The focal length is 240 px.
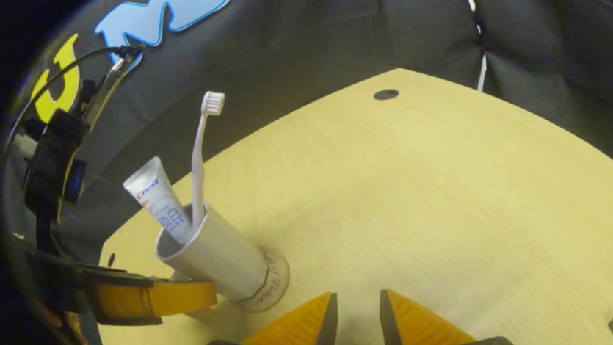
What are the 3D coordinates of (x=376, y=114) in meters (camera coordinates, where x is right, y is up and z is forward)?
(0.126, 0.125, 0.417)

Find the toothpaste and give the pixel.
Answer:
(156, 196)

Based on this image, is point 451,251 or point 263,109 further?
point 263,109

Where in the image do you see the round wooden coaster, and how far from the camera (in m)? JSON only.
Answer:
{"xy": [272, 282], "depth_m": 0.230}

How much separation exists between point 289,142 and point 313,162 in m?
0.11

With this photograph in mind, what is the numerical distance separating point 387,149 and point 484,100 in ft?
0.77

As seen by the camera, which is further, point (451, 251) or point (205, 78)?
point (205, 78)

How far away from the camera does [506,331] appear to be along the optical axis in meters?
0.09

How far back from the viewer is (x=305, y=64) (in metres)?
0.52

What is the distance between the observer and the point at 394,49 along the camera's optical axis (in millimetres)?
526

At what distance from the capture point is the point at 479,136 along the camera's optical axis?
10.51 inches

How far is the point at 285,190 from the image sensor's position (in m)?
0.35

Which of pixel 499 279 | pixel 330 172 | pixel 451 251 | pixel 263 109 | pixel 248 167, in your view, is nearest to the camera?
pixel 499 279

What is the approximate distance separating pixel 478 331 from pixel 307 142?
0.41 metres

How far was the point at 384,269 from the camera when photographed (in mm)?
196

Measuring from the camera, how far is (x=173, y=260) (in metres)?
0.17

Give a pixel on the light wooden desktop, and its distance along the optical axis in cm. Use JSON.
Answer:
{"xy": [470, 216], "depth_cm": 19.2}

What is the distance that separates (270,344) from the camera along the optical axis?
0.256 ft

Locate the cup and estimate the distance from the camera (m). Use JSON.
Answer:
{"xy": [221, 257], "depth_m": 0.193}

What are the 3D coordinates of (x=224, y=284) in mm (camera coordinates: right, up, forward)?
(-87, -119, 199)

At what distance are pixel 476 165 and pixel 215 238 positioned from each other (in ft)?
0.99
